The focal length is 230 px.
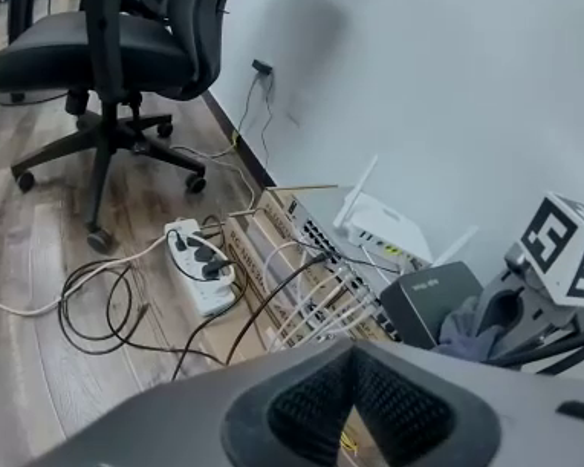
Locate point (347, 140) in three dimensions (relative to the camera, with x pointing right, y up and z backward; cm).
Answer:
(14.8, 26.4, -60.4)

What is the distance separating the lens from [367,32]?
47.1 cm

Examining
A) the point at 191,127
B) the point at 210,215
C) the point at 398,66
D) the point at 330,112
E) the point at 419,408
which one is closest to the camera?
the point at 419,408

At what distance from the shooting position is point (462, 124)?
364 millimetres

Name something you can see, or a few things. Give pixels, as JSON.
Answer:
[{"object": "office chair", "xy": [115, 48]}]

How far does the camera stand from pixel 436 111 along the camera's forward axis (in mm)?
400

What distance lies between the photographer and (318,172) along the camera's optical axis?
0.716 m

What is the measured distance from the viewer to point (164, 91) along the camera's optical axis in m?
0.555

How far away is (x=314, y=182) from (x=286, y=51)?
50.4cm

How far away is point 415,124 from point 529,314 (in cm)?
46.1

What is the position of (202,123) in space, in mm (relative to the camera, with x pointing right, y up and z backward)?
(-500, 578, -1184)

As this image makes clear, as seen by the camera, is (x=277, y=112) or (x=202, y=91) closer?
(x=202, y=91)

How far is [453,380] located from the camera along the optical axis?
58mm

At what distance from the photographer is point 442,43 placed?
0.340m

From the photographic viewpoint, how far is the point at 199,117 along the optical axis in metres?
1.216

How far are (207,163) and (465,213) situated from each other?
97.5cm

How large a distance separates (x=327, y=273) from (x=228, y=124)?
105.0cm

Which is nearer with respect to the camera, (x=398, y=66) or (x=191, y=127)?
(x=398, y=66)
